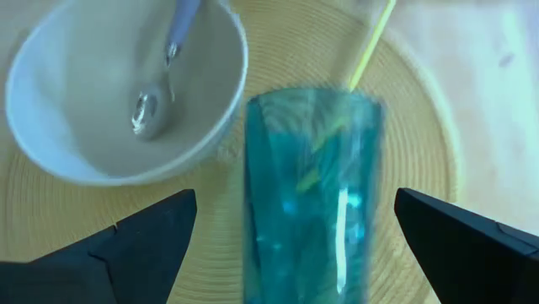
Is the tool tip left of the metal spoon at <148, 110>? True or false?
False
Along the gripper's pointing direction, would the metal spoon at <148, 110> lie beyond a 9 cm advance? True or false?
True
